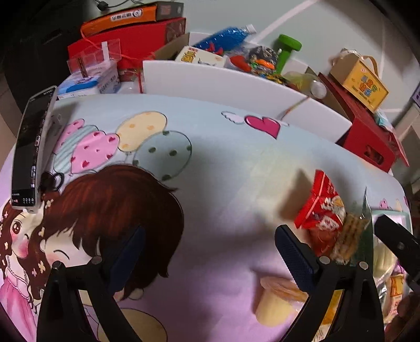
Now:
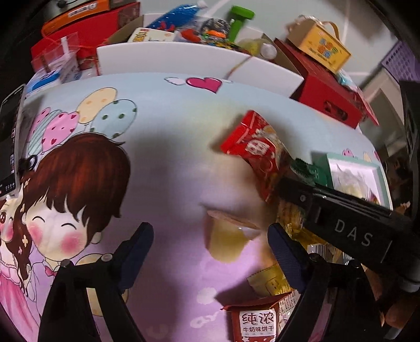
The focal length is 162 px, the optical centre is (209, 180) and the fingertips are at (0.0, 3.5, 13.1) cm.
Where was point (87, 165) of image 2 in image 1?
[128, 208]
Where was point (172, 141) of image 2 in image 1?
[233, 195]
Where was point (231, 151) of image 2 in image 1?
[304, 226]
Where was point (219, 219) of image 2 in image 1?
[269, 291]
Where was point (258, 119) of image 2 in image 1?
[327, 185]
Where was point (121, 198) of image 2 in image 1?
[169, 255]
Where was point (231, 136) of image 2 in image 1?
[303, 206]
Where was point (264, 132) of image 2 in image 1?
[333, 204]
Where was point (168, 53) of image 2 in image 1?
[223, 82]
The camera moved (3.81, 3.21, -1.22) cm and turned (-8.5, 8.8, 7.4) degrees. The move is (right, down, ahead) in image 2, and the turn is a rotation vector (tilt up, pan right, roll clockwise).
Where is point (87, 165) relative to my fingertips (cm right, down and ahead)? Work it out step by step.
In image 1: (128, 208)
Lens distortion: too large to triangulate
Depth by eye ≈ 13.2 cm
Right of the camera ≈ -12.7 cm
Down from the camera ≈ -1.6 cm
From the fingertips = (right, down, depth) - fingertips = (-12.7, -1.6, 13.2) - (0.0, 3.5, 13.1) = (-12.7, -5.1, 0.1) cm
Between the fingers? no
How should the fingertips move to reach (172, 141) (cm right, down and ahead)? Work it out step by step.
In image 1: (233, 195)
Lens distortion: small
Without the rotation = (233, 195) rotated by (8.5, -8.8, -7.4) degrees = (208, 169)
Shift in x = 208 - 172 = 36 px
Pixels from centre = 208 - 209 = -1 px
Depth = (focal length * move right - pixels from centre * move ahead) / shift = (162 * 3.81 - (-1) * (-1.22)) / 36 = (617.22 - 1.22) / 36 = 616 / 36 = 17.1 cm
Right of the camera ≈ -4.0 cm
Down from the camera ≈ -4.4 cm
From the fingertips = (right, down, depth) - fingertips = (-4.0, -4.4, 17.1) - (0.0, 3.5, 13.1) = (-4.0, -7.9, 4.0) cm
Between the fingers? no
